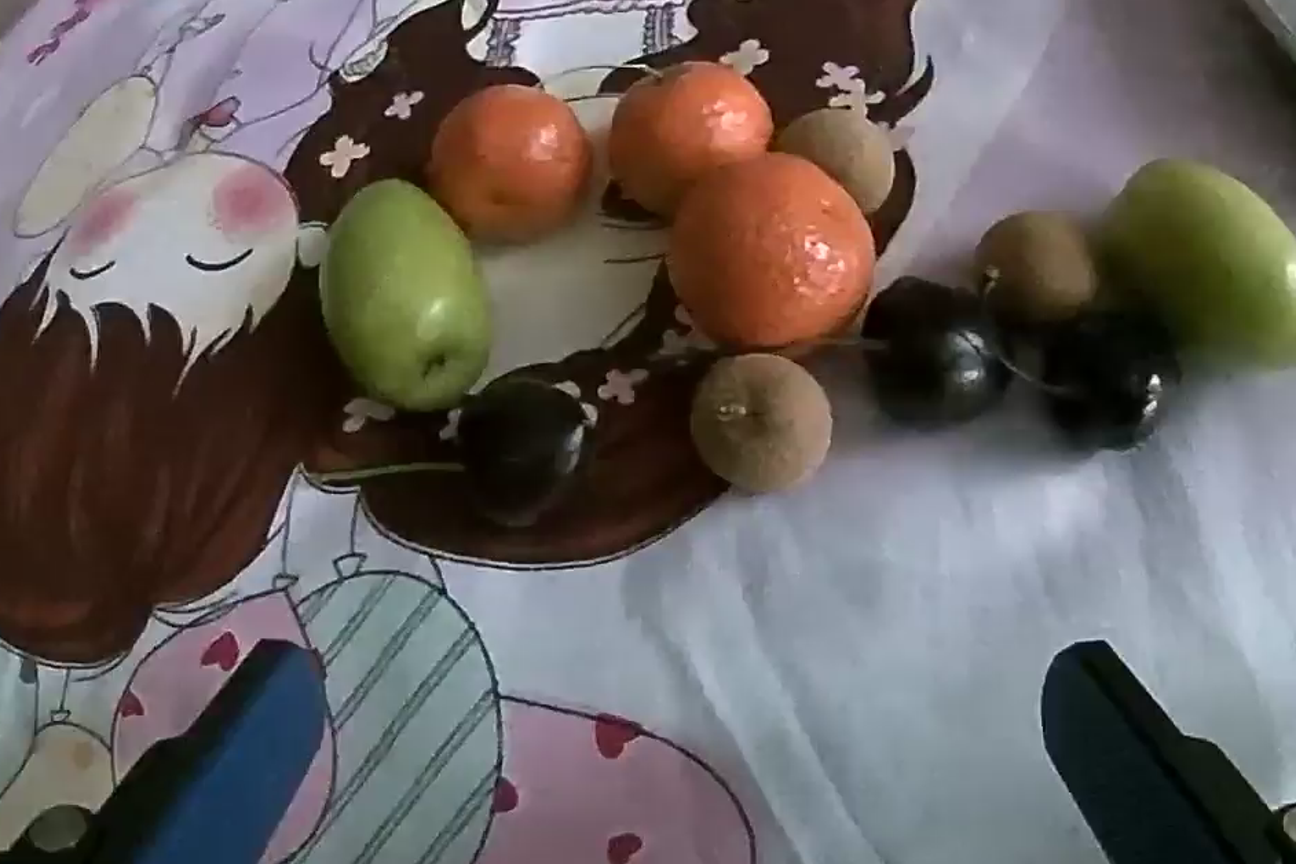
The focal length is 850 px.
With y growing downward, would a filter keeping objects whose y is greater than the y of the green fruit @ (396, 284) keep the small brown fruit @ (764, 425)?
Answer:
yes
To wedge a folded napkin into the gap between the green fruit @ (396, 284) and the small brown fruit @ (764, 425), which side of the green fruit @ (396, 284) should it go against, from the camera's view: right or left?
Answer:
right
After rotating this photo by 180 degrees, is the green fruit @ (396, 284) to the right or left of the small brown fruit @ (764, 425)?
Answer:
right
Once the picture is rotated 180 degrees, which would have the smaller top-origin y pixel value, the small brown fruit @ (764, 425) or the green fruit @ (396, 284)?
Answer:
the small brown fruit
